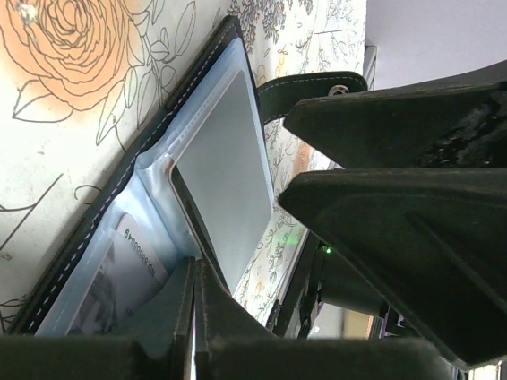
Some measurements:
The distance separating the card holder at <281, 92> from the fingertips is 91mm.
